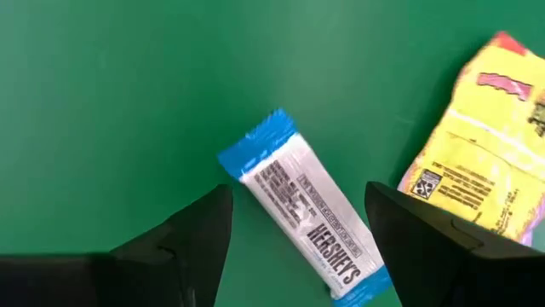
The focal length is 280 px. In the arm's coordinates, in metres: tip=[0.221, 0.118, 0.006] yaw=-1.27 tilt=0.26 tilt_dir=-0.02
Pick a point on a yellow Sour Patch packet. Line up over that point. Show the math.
Yellow Sour Patch packet: pixel (485, 162)
Going straight down, the gripper lands at: (296, 197)
Offset right in the picture: about 0.090 m
Offset up in the picture: about 0.012 m
Picture right, in the arm's axes = (cos(yaw), sin(yaw)) = (cos(-1.27), sin(-1.27)) = (0.296, -0.955)
Picture up, in the arm's axes = (-sin(yaw), cos(yaw)) = (0.955, 0.296)
Move = offset right * picture right + offset up * picture up = 0.090 * (0.296, -0.955) + 0.012 * (0.955, 0.296) = (0.038, -0.082) m
Target = tip + move = (0.221, 0.118) + (0.038, -0.082) = (0.259, 0.036) m
Length of the move = sqrt(0.038^2 + (-0.082)^2) = 0.090 m
Lined up to begin with (within 0.02 m)? 0.090 >= 0.02, so no
